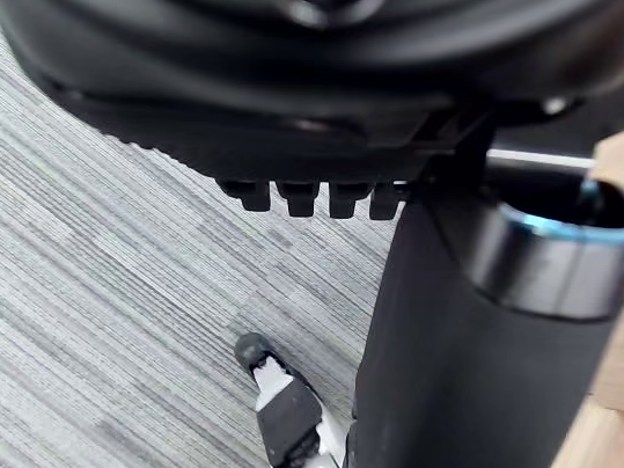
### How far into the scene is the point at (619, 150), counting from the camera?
12.6 in

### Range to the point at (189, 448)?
20.4 in

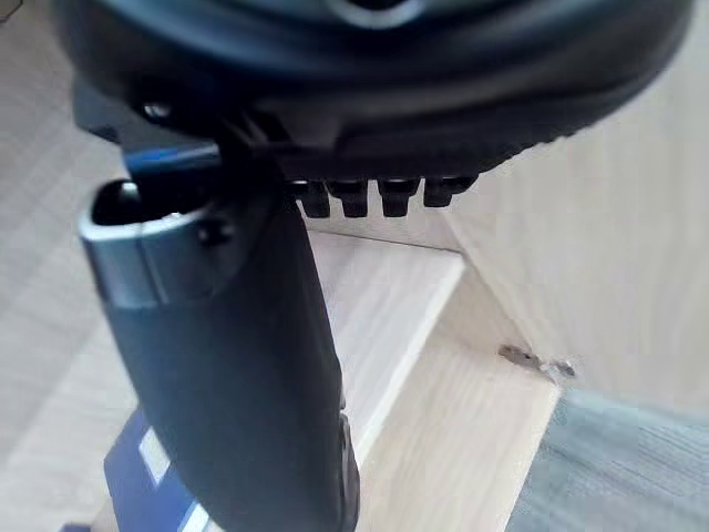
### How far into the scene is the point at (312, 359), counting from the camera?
2.7 in

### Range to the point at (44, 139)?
14.4 in

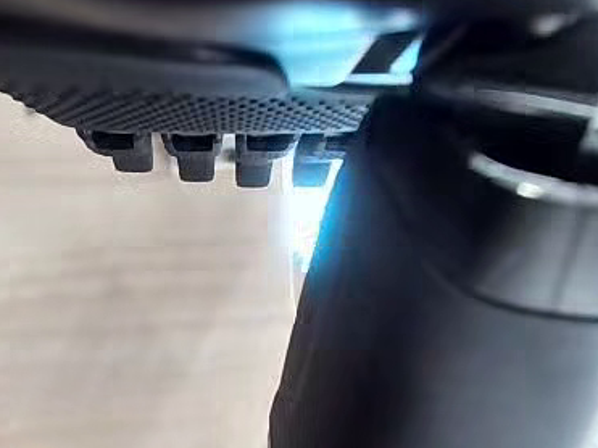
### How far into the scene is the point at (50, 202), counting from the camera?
8.2 in

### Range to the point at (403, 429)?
1.9 in

